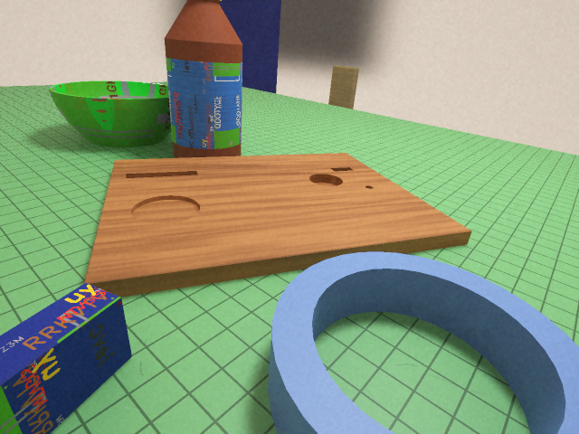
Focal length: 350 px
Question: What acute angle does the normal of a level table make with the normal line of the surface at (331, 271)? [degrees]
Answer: 0 deg

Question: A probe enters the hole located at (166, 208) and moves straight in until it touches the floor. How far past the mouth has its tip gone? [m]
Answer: 0.003 m

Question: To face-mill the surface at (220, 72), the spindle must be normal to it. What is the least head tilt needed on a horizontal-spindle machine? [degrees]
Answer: 0 deg

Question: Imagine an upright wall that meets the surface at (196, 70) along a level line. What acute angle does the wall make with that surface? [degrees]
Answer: 0 deg

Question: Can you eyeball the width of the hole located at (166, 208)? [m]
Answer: 0.040 m

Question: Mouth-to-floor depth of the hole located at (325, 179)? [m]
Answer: 0.008 m

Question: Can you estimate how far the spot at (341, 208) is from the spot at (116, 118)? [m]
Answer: 0.224 m

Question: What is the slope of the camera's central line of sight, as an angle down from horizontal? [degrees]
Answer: 27 deg

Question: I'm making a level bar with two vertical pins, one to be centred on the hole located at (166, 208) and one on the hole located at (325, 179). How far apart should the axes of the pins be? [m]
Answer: 0.127 m

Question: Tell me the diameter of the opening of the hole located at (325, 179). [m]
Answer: 0.027 m

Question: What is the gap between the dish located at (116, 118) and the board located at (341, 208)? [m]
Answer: 0.054 m

